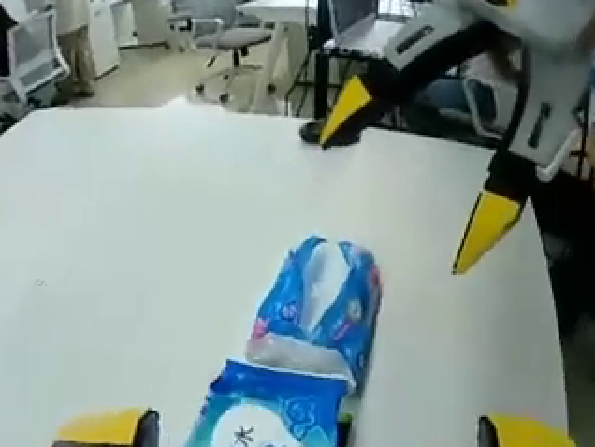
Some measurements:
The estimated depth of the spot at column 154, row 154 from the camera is 638 mm.
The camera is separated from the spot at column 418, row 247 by 449 mm.
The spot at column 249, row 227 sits 487 mm from the camera.
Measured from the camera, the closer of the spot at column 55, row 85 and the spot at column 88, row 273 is the spot at column 88, row 273.
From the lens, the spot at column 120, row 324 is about 374 mm away.
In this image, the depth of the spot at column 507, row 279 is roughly 404 mm.
